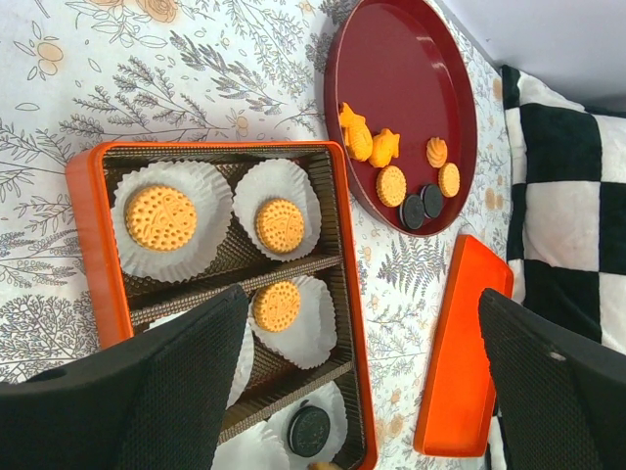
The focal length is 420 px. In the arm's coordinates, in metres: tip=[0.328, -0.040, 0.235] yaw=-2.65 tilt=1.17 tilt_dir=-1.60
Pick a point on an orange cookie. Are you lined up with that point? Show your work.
Orange cookie: at (161, 217)
Spot straight below the gripper: (134, 277)
Gap right in the picture ≈ 0.015 m
Gap up in the picture ≈ 0.042 m
Picture right, in the arm's axes = (cos(yaw), sin(yaw)) = (cos(-2.65), sin(-2.65)) = (-0.882, -0.472)
Picture up, in the arm's axes = (-sin(yaw), cos(yaw)) = (0.472, -0.882)
Move = gap right · picture right + gap up · picture up = 0.015 · (-0.882, -0.472) + 0.042 · (0.472, -0.882) = (0.007, -0.044) m
Target = tip + move = (0.328, -0.040) + (0.007, -0.044) = (0.335, -0.084) m
Distance to move = √(0.007² + (-0.044)²) = 0.045 m
Lined up (within 0.02 m)? 0.045 ≥ 0.02, so no
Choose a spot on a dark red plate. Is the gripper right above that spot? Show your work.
Dark red plate: at (394, 73)
Spot straight below the gripper: (134, 277)
Gap right in the picture ≈ 0.297 m
Gap up in the picture ≈ 0.246 m
Picture right, in the arm's axes = (cos(yaw), sin(yaw)) = (cos(-2.65), sin(-2.65)) = (-0.882, -0.472)
Picture up, in the arm's axes = (-sin(yaw), cos(yaw)) = (0.472, -0.882)
Move = gap right · picture right + gap up · picture up = 0.297 · (-0.882, -0.472) + 0.246 · (0.472, -0.882) = (-0.146, -0.357) m
Target = tip + move = (0.328, -0.040) + (-0.146, -0.357) = (0.182, -0.397) m
Distance to move = √((-0.146)² + (-0.357)²) = 0.386 m
Lined up (within 0.02 m)? 0.386 ≥ 0.02, so no
